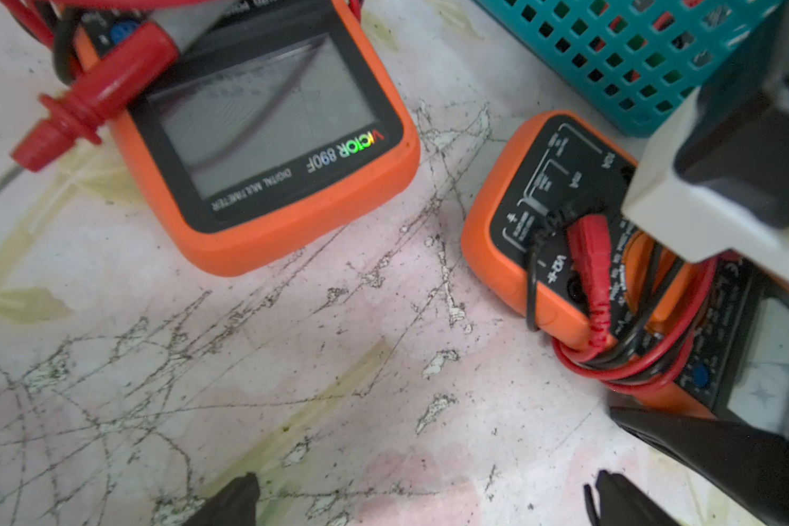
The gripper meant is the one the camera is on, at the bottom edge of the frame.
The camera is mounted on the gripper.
The distance from the fingertips to the orange multimeter located at (267,140) is 0.10 m.
I need to move sideways to line up with the turquoise basket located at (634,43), and the move is 0.09 m to the right.
The gripper's remaining advance to be level with the turquoise basket is 0.12 m.
